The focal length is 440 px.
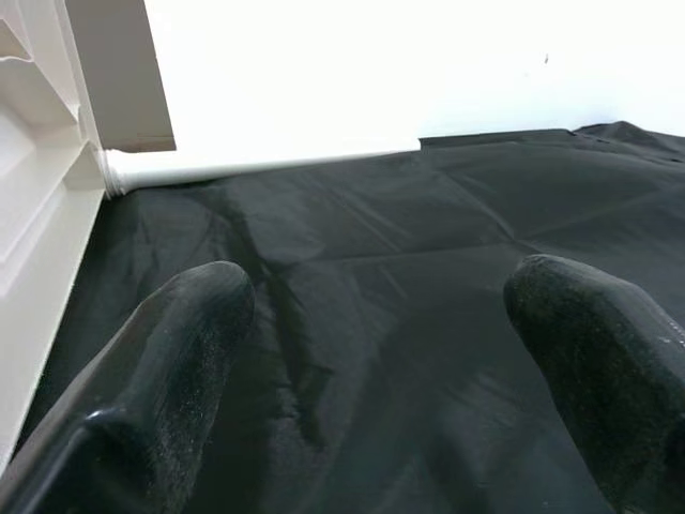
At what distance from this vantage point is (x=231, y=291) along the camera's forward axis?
3.39 inches

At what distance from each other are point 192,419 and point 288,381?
162 mm

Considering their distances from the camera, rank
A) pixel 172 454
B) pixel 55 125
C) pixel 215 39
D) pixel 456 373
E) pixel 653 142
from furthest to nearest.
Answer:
pixel 653 142
pixel 215 39
pixel 55 125
pixel 456 373
pixel 172 454

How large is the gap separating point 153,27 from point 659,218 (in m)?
0.521

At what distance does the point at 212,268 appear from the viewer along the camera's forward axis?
0.089m

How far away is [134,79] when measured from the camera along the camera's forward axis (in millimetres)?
468

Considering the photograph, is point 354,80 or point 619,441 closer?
point 619,441

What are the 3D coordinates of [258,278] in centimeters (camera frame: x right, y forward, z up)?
(-6.3, 31.2, -1.5)

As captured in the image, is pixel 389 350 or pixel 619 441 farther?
pixel 389 350

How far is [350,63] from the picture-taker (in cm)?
52.6

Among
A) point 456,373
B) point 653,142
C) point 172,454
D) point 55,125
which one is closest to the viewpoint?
point 172,454

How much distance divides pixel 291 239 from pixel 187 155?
0.558 ft

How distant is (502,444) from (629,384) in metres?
0.146

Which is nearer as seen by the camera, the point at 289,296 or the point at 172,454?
the point at 172,454

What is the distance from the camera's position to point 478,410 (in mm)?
209

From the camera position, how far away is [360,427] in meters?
0.201

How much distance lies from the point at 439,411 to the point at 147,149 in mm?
446

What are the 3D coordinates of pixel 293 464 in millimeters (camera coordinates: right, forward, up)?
(-23, 185, -88)

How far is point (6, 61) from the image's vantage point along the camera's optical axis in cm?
22.3

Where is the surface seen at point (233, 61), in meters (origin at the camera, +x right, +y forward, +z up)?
(-0.126, 0.484, 0.218)

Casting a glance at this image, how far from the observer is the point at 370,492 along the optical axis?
17.3 centimetres

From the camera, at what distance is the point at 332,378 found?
22.8 cm

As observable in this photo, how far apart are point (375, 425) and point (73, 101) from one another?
308 mm
